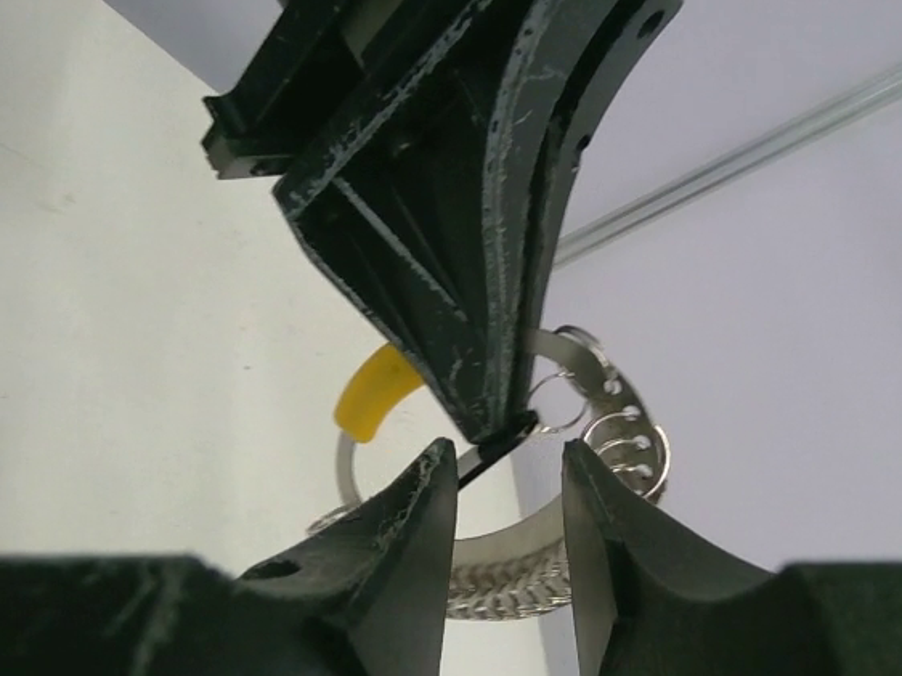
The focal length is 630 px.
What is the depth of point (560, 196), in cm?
16.2
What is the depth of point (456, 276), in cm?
15.9
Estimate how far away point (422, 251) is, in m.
0.158
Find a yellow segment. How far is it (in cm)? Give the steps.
Location: (387, 376)
Opposite edges: (355, 376), (390, 409)
Size in the image = √((390 - 355)² + (409 - 376)²) = 48 px
Actual size ≈ 1.6 cm
Distance from the camera = focal length × actual size / size in the image = 630 × 1.6 / 48 = 21.0 cm
